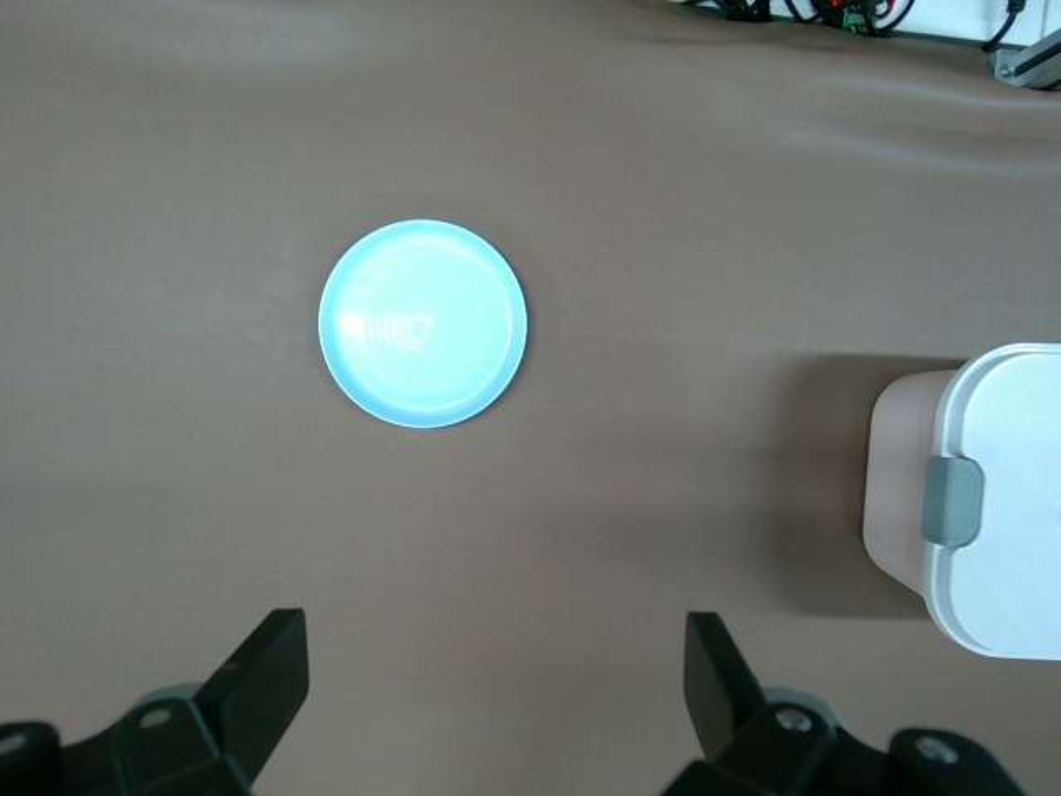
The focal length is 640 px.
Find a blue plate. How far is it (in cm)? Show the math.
Location: (421, 302)
Opposite edges: (319, 324), (526, 324)
Size in pixels = 526 − 319 = 207 px
Physical size ≈ 18.5 cm
Distance = focal length × physical size / size in pixels = 640 × 18.5 / 207 = 57.2 cm
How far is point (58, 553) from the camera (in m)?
0.58
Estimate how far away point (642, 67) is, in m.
0.59
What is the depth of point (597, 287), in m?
0.60
